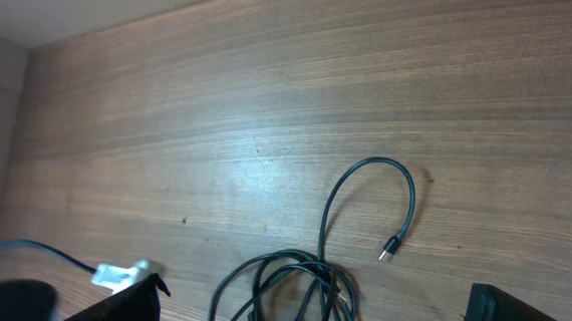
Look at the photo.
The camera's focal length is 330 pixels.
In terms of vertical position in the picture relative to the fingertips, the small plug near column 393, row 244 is further up.
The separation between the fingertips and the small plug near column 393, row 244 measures 29.3 centimetres.
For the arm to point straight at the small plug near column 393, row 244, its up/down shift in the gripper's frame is 15.0 centimetres down.
